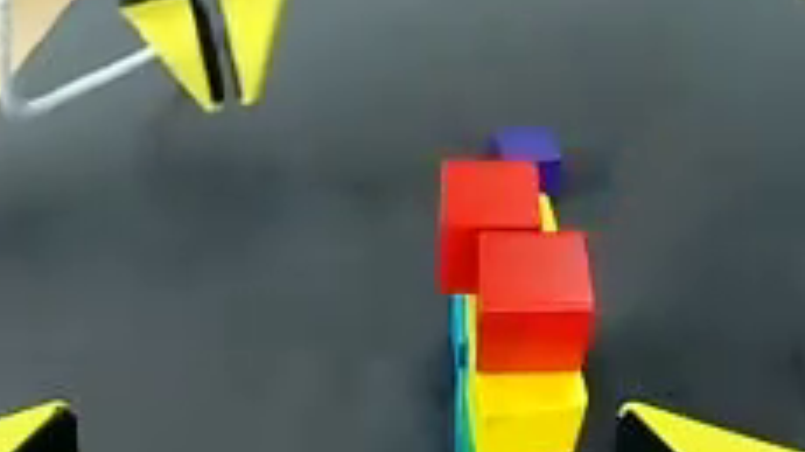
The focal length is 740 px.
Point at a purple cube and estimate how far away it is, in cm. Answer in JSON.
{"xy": [526, 138], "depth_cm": 39.1}
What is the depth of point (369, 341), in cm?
32.6
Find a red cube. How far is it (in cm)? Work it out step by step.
Position in the image: (533, 303)
Endpoints: (532, 368), (539, 231)
Size in the image = sqrt((539 - 532)^2 + (368 - 231)^2) = 137 px
Actual size ≈ 3.8 cm
Depth = focal length * actual size / size in the image = 740 * 3.8 / 137 = 20.5 cm
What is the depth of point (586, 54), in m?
0.511
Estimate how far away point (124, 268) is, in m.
0.374
